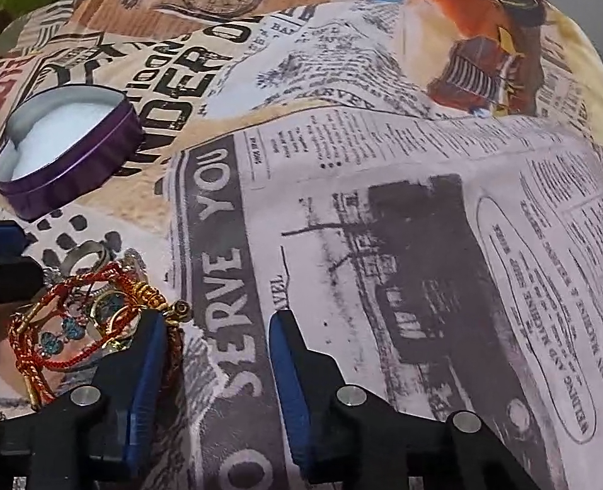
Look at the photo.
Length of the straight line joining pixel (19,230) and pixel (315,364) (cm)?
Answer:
about 14 centimetres
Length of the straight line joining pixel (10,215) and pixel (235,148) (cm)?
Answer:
about 16 centimetres
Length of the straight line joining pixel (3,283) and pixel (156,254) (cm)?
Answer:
about 6 centimetres
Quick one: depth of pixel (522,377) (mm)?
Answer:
about 140 millimetres
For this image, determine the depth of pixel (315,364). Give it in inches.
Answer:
about 4 inches
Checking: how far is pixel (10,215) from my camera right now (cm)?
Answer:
about 20 centimetres
